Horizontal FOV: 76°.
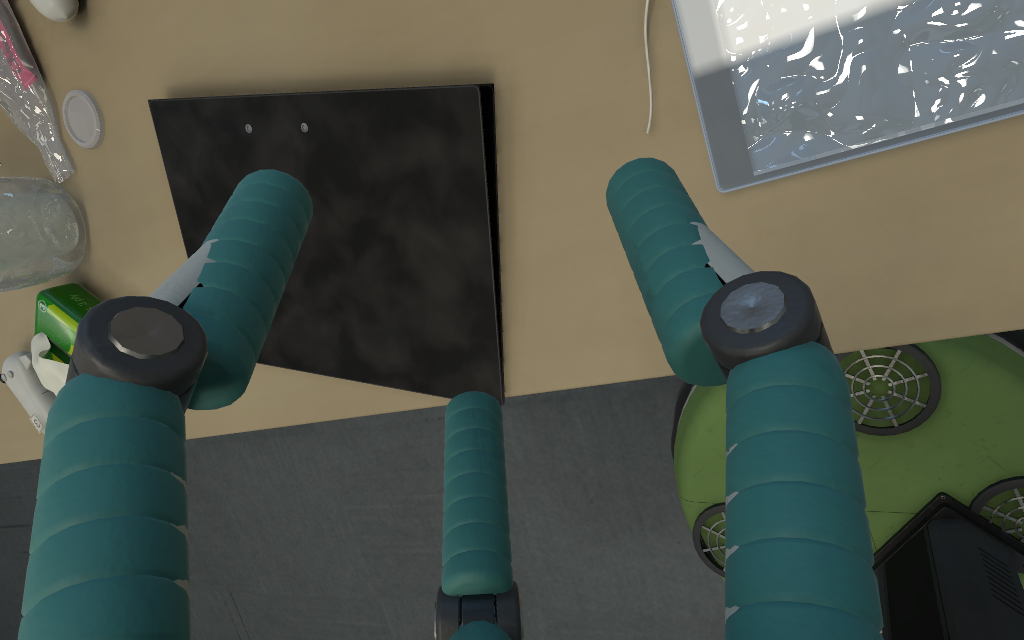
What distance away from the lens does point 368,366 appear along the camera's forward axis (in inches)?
21.52

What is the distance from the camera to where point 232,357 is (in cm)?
8.5

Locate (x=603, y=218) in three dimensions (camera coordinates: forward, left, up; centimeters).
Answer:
(42.7, -5.9, 6.6)

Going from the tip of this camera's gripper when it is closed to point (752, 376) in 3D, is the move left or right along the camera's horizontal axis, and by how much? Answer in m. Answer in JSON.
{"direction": "right", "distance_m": 0.037}

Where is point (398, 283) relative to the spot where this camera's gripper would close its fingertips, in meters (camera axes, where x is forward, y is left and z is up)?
(0.371, 0.077, 0.025)

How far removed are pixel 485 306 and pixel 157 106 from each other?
328 mm

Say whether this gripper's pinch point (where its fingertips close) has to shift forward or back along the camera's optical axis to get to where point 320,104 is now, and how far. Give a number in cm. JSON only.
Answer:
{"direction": "forward", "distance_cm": 34.2}

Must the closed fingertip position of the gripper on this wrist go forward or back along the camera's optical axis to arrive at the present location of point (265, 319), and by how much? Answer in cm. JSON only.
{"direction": "back", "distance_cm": 3.4}

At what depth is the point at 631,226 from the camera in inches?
4.29

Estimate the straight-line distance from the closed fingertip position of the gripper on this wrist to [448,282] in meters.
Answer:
0.354

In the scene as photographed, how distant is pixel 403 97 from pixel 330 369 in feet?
0.804

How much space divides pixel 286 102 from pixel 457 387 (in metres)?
0.248

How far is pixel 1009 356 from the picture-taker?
819 millimetres

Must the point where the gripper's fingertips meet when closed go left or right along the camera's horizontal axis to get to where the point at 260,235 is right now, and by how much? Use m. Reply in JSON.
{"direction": "left", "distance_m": 0.030}

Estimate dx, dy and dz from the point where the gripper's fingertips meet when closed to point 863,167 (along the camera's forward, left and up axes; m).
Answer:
(0.226, -0.199, 0.080)

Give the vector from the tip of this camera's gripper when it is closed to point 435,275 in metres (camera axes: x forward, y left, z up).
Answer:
(0.353, 0.047, 0.030)

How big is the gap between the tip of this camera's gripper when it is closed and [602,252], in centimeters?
31.5

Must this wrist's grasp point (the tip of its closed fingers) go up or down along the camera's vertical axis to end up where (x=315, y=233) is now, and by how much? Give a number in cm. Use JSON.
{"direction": "up", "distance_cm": 6.6}

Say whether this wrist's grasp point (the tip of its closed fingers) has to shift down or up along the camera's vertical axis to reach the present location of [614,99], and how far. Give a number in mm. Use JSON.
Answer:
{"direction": "up", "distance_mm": 132}

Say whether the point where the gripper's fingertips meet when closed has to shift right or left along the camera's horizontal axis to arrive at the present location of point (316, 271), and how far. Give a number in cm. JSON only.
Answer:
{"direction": "left", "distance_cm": 15.0}
